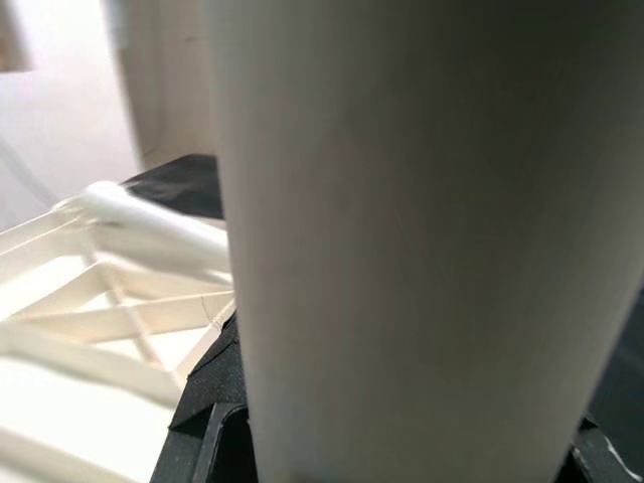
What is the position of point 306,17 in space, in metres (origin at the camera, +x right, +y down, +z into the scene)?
(-0.001, -0.021, 0.039)

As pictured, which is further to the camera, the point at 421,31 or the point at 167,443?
the point at 167,443

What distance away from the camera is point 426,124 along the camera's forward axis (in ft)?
0.132

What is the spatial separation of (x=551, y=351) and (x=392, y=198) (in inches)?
1.18

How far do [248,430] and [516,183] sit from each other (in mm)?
53

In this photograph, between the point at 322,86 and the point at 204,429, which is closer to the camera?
the point at 322,86

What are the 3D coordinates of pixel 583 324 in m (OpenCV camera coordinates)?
(0.033, 0.011, 0.051)

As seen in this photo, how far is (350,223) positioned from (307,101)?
1.4cm

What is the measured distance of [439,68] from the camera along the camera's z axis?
3.8 centimetres

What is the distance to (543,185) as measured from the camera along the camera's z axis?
4.2 centimetres

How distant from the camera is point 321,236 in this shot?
4.7cm

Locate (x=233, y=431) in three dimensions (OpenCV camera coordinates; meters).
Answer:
(-0.013, 0.029, 0.061)

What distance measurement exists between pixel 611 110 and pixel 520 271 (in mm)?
18

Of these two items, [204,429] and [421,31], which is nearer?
[421,31]

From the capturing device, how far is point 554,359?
0.172 feet

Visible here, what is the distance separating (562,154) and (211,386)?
2.30 inches

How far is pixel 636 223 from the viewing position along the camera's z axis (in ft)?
0.151

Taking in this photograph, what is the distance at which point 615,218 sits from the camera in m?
0.045

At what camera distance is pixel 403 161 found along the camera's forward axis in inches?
1.65

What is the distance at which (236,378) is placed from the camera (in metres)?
0.066

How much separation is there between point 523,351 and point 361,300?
0.071 feet
